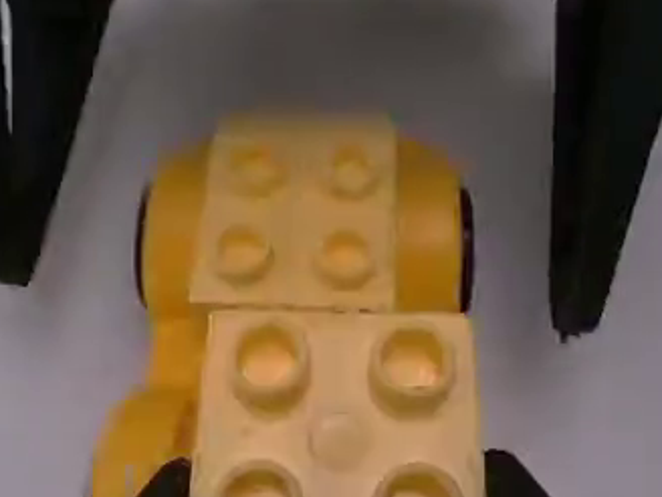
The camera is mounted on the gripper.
how far away is the pale yellow block near (x=340, y=433) from the camera in this shot
I need it in mm.
Answer: 87 mm
What depth does the camera see point (x=5, y=441) at? I need it in mm.
Answer: 154 mm
which is deeper point (x=455, y=289) or point (x=499, y=203)
Answer: point (x=499, y=203)
which is nearer, point (x=455, y=47) or point (x=455, y=455)
Answer: point (x=455, y=455)
How far from the camera would you say point (x=75, y=194) is? I need it in mm.
Answer: 183 mm
